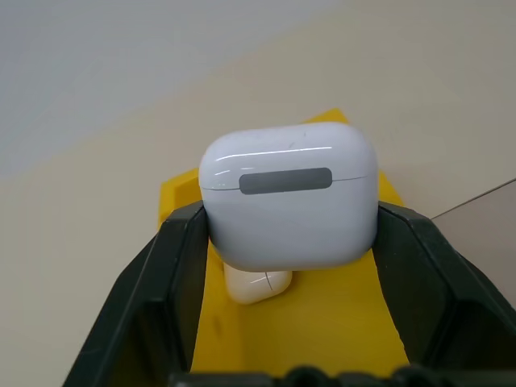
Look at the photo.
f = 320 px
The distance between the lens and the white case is 8.4 centimetres.
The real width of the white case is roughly 4.7 centimetres.
